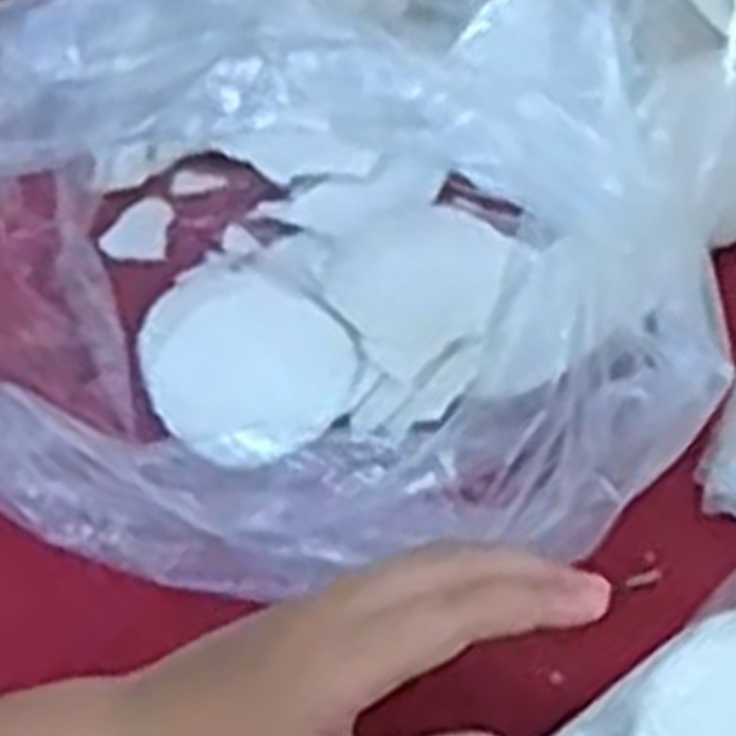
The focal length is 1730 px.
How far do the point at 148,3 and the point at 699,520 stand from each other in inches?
10.06

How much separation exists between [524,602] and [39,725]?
0.137 m

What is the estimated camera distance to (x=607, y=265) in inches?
23.53

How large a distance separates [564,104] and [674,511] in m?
0.148

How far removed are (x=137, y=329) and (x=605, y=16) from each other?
208 millimetres

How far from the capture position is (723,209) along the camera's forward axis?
625 mm

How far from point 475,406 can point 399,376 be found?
3.9 cm

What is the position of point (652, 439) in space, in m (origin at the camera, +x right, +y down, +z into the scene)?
(0.092, 0.023, 0.555)

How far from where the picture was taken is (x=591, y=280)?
1.979 feet

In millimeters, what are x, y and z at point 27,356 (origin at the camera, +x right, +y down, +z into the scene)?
(-121, -4, 628)

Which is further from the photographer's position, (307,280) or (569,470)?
(307,280)

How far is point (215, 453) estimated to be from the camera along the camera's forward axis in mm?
605

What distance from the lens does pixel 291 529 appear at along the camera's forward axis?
578 mm

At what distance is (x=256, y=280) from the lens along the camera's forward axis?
66.6 cm

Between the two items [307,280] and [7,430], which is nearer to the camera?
[7,430]

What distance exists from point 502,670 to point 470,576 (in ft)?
0.364

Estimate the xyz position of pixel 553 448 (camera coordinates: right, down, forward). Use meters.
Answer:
(0.062, 0.027, 0.572)

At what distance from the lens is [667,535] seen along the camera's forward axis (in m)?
0.605

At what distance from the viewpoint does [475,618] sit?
466mm

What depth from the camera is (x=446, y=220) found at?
0.670 metres
